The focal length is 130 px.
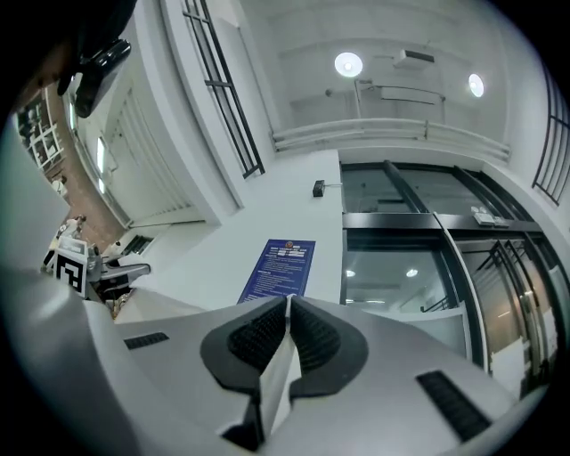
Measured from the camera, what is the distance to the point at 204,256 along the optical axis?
3.036 feet

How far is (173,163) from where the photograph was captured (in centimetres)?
83.6

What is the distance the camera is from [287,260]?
2.263 ft

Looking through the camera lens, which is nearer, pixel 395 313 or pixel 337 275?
pixel 337 275

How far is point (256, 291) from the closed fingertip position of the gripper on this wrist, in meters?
0.560

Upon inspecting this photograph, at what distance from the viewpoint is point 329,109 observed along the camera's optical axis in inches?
99.24

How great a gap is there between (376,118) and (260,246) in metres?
3.100

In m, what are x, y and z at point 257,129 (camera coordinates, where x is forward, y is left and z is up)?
(2.192, 0.597, 1.931)

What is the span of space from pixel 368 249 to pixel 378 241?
110mm

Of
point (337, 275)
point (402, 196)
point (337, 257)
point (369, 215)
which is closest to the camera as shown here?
point (337, 275)

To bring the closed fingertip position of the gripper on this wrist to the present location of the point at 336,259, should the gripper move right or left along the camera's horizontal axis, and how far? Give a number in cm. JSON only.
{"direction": "right", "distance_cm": 23.5}

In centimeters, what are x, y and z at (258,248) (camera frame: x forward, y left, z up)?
(81.4, 18.7, -11.5)

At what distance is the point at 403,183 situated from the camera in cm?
152.4

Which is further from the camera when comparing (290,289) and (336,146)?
(336,146)

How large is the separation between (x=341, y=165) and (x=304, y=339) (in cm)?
300.6

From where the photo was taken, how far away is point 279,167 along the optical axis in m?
2.156

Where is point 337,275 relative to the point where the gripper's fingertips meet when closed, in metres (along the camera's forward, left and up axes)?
(0.457, -0.220, -0.148)

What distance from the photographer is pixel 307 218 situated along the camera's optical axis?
915mm

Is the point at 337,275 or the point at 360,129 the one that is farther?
the point at 360,129

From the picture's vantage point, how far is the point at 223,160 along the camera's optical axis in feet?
3.515

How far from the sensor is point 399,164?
208.8cm

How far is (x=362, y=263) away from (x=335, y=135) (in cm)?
250.0

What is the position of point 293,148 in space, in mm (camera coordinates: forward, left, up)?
(2742, -98, 1841)

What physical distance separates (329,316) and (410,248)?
136.8cm

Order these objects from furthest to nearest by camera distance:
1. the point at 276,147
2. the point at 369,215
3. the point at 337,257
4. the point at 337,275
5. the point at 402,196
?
the point at 276,147 > the point at 402,196 > the point at 369,215 > the point at 337,257 > the point at 337,275

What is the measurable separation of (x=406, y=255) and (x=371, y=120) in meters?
2.602

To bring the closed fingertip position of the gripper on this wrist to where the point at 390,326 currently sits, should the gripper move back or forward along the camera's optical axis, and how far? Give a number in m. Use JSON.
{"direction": "back", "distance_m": 0.053}
